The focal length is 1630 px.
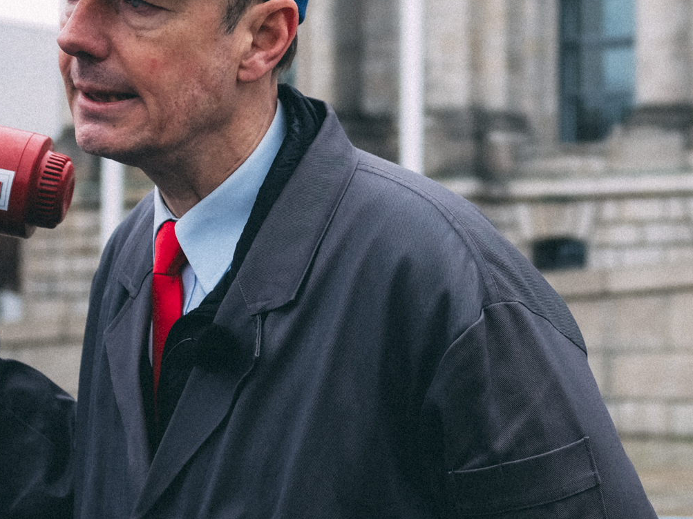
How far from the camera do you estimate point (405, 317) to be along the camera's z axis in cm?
185

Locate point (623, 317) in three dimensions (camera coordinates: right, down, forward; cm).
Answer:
(329, 69, 1948)

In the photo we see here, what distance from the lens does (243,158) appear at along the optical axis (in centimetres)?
208

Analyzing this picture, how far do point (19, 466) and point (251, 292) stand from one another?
63 centimetres

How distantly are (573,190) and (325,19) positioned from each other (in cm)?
606

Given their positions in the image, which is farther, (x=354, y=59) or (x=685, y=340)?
(x=354, y=59)

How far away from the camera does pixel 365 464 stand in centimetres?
183

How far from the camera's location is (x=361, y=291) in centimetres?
186

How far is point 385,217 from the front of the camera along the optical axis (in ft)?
6.27

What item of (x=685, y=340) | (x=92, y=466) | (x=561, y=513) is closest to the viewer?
(x=561, y=513)

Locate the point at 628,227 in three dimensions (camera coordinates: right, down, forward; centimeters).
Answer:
(469, -54, 2721)

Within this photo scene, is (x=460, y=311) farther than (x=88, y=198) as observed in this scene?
No

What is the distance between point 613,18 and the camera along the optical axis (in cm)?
2923

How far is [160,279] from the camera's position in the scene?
2.12 meters

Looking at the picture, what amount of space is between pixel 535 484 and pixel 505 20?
91.2 ft

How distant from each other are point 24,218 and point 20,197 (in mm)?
40

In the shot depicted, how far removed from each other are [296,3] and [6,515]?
0.86 m

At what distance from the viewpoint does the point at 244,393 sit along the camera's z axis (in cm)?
186

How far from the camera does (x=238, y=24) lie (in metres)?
1.99

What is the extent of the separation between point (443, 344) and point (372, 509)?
203 mm

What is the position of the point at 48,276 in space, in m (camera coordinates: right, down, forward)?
(-5.83, 0.33, 31.65)

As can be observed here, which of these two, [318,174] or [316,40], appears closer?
[318,174]

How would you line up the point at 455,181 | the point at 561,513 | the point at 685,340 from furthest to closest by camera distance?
the point at 455,181 → the point at 685,340 → the point at 561,513
